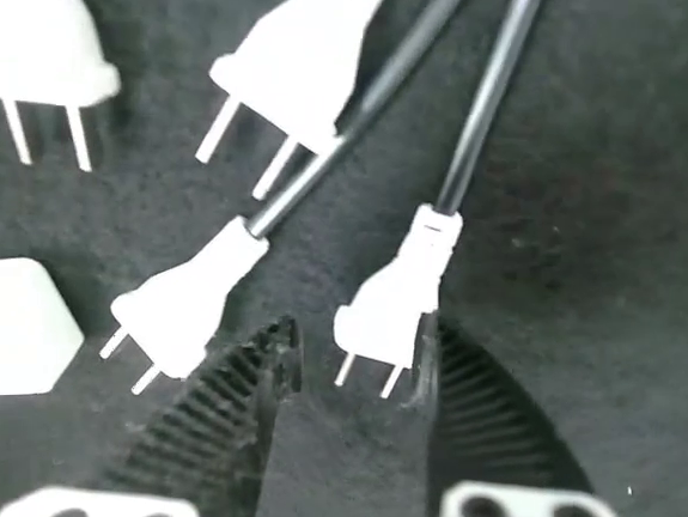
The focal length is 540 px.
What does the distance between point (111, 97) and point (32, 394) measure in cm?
10.3

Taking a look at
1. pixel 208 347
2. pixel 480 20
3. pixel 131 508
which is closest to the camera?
pixel 131 508

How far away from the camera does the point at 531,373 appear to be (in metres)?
0.145

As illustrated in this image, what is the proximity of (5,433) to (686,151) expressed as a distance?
0.671 ft

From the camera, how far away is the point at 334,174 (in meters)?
0.114

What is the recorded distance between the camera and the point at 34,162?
0.383ft

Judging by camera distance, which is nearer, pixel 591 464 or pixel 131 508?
pixel 131 508

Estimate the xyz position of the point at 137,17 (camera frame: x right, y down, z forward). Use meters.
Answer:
(-0.037, -0.043, 0.098)

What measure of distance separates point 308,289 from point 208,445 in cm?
5.1

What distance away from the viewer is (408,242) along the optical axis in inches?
4.73

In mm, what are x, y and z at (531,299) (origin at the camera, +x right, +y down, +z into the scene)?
(45, 10, 130)

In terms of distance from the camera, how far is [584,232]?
0.118m

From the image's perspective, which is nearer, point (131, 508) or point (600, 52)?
point (131, 508)

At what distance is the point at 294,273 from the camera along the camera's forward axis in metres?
0.130

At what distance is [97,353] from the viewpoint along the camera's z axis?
151 millimetres

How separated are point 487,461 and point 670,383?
3.33 inches

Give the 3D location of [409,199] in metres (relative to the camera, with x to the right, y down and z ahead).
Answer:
(0.014, -0.013, 0.116)

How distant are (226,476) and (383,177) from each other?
0.064 metres

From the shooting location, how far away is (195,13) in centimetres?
9.7

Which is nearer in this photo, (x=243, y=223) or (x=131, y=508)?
(x=131, y=508)

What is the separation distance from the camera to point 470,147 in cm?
10.8

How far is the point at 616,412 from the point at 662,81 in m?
0.092

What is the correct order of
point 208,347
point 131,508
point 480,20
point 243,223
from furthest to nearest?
1. point 208,347
2. point 243,223
3. point 480,20
4. point 131,508
